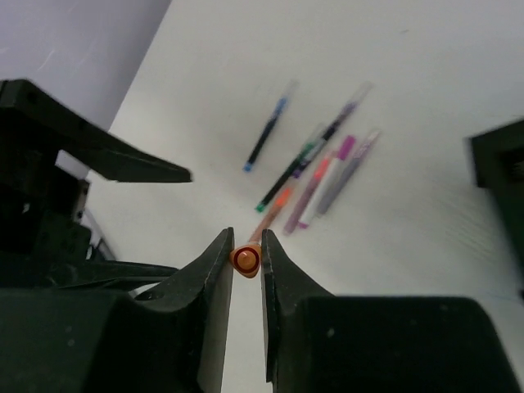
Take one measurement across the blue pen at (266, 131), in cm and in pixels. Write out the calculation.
Physical size ≈ 14.2 cm
Opposite edges: (244, 170), (295, 81)
Apparent size = sqrt((295 - 244)^2 + (170 - 81)^2) = 103 px
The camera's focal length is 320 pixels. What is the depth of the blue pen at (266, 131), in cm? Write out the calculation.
Distance = focal length * physical size / apparent size = 320 * 14.2 / 103 = 44.1 cm
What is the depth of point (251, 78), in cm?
48.7
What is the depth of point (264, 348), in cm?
39.5
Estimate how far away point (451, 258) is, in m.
0.299
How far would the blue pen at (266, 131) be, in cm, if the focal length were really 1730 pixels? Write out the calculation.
Distance = focal length * physical size / apparent size = 1730 * 14.2 / 103 = 238.5 cm
